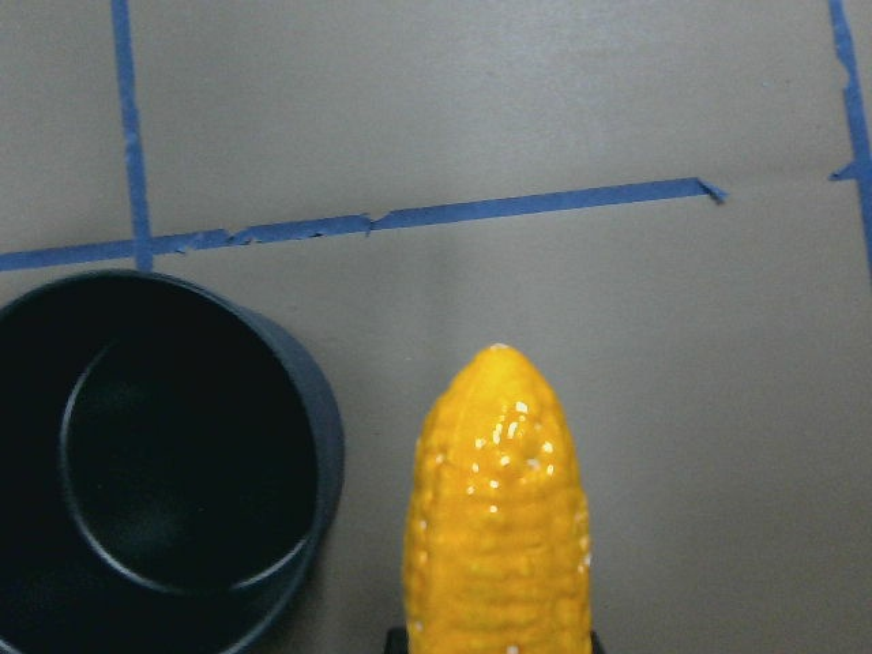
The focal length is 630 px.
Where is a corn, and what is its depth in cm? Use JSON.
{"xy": [502, 518], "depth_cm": 16.8}
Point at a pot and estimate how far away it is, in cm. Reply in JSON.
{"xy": [149, 463], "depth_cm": 34.8}
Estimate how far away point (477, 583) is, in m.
0.167
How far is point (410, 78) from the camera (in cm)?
35.4
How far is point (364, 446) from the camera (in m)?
0.346
